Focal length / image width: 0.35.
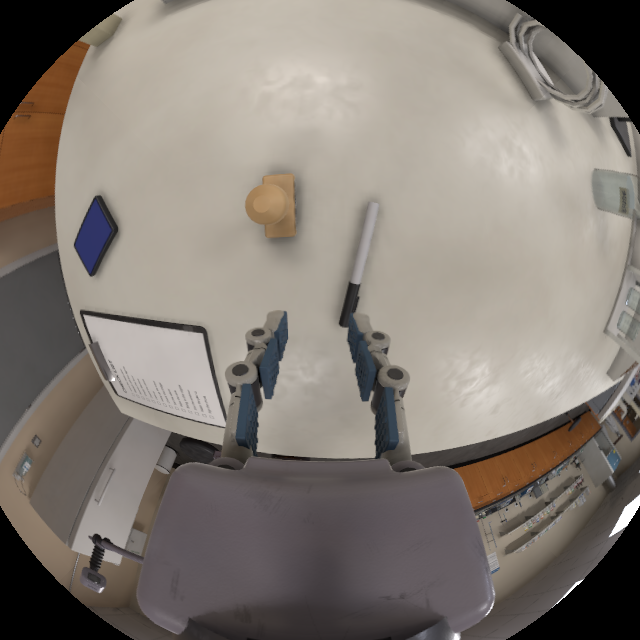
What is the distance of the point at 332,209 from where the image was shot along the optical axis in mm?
201

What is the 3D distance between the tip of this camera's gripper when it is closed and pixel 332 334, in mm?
130

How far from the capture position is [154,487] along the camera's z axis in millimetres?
1890

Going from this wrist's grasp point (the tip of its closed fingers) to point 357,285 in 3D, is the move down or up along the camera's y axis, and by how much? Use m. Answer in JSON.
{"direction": "up", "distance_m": 0.048}

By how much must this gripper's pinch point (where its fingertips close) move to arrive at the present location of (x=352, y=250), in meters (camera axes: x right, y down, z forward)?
(0.035, -0.084, 0.082)

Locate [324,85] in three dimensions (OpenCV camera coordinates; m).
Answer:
(0.005, -0.235, 0.134)

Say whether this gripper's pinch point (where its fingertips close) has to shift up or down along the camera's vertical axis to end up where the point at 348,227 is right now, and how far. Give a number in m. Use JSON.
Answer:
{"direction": "up", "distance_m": 0.105}

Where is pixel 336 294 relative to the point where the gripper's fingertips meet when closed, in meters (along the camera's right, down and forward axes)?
(0.019, -0.041, 0.105)

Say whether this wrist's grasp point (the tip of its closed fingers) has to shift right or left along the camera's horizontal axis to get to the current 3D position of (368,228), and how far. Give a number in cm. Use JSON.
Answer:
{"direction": "right", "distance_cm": 4.8}

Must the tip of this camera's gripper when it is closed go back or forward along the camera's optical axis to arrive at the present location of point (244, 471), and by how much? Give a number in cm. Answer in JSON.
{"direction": "back", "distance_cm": 9.5}

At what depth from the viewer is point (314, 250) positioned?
8.72 inches

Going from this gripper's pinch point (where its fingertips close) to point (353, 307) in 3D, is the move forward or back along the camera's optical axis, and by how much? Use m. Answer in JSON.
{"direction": "forward", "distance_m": 0.100}

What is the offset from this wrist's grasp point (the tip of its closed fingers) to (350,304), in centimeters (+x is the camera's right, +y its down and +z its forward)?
(3.4, -2.9, 9.6)

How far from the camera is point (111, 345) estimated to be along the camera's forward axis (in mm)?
280

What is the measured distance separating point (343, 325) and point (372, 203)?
0.133 meters

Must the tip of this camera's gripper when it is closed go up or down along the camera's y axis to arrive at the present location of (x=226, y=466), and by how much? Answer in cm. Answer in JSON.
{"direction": "down", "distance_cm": 3.0}

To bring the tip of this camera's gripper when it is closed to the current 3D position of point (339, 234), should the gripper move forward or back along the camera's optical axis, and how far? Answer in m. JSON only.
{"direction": "forward", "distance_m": 0.074}

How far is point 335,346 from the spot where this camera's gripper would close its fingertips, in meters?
0.140
